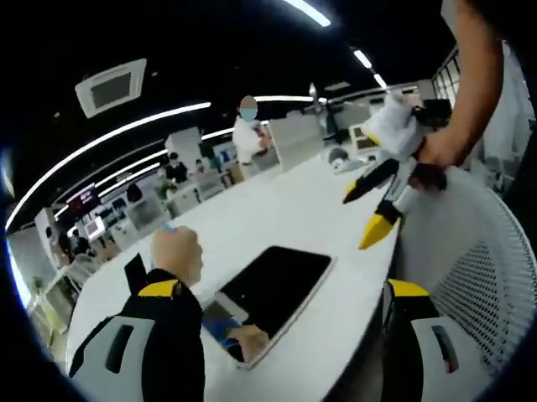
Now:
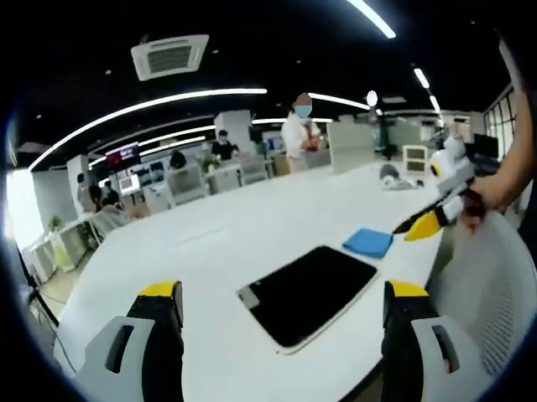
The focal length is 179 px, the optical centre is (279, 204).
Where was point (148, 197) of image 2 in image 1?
[116, 236]
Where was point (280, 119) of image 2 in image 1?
[229, 129]
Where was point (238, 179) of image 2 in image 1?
[197, 198]
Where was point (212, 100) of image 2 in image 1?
[159, 124]
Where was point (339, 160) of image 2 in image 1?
[287, 156]
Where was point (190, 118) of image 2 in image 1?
[141, 147]
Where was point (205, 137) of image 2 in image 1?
[159, 163]
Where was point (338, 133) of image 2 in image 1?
[281, 129]
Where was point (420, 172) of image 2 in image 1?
[372, 147]
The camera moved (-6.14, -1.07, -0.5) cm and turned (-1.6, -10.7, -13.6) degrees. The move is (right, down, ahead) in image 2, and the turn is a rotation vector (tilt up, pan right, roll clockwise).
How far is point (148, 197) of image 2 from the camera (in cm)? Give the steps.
In image 1: (116, 236)
Lens distortion: too large to triangulate
Depth ≈ 220.9 cm
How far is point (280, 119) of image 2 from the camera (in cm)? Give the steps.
In image 1: (229, 129)
Lens distortion: too large to triangulate
Depth ≈ 601.7 cm
